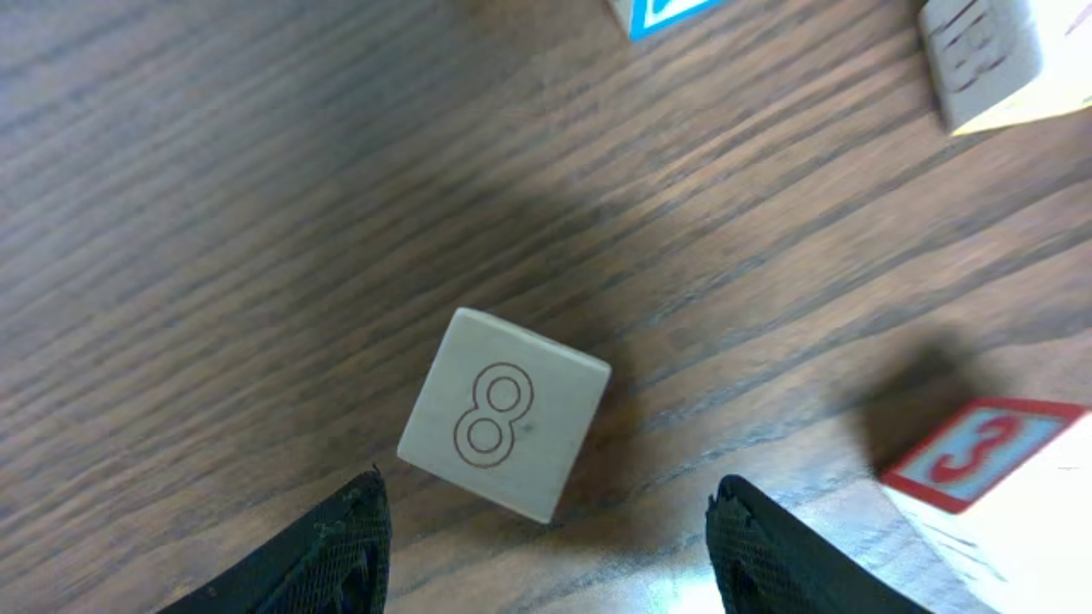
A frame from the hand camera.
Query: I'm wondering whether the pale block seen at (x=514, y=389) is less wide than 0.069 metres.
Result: Yep
